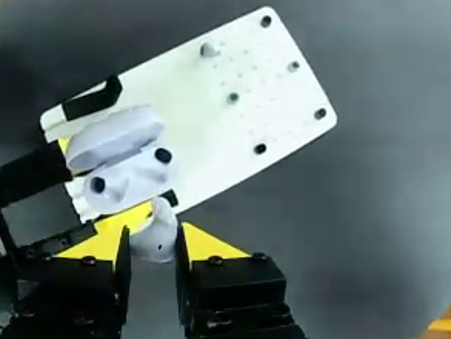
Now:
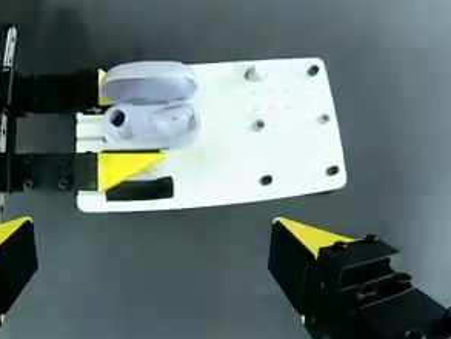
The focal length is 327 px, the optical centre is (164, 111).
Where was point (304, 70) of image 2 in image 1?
[256, 24]
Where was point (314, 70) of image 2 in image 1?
[267, 20]
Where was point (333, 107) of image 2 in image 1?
[298, 50]
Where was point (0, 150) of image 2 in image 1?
[1, 253]
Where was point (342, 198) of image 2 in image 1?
[339, 134]
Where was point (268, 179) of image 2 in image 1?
[262, 147]
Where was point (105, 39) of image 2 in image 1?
[53, 69]
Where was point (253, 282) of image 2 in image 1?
[285, 246]
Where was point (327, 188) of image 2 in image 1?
[321, 132]
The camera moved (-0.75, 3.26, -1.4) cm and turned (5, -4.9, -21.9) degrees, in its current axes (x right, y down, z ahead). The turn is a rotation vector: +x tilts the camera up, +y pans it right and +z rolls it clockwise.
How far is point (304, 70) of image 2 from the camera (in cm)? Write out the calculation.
In image 1: (256, 24)
Lens distortion: too large to triangulate
Depth ≈ 36.6 cm
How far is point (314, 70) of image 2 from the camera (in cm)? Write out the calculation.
In image 1: (267, 20)
Lens distortion: too large to triangulate
Depth ≈ 35.9 cm
